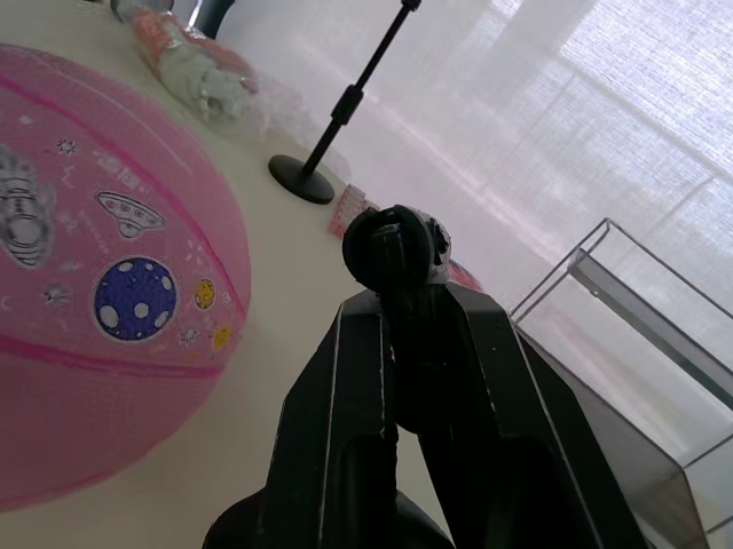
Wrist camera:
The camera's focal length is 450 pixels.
If I'm looking through this camera, how far away is the spot at (344, 213)?
a) 64 centimeters b) 36 centimeters
Answer:
a
distance from camera to the spot at (462, 65)?
a) 48 centimeters b) 76 centimeters
Answer:
b
The spot at (344, 213) is how far from the spot at (338, 329)?
a) 16 centimeters b) 57 centimeters c) 30 centimeters d) 8 centimeters
Answer:
b
Depth reading at the spot at (165, 121)?
a) 11 centimeters b) 18 centimeters
Answer:
b
Depth reading at the spot at (338, 329)?
a) 2 centimeters b) 4 centimeters c) 8 centimeters
Answer:
c
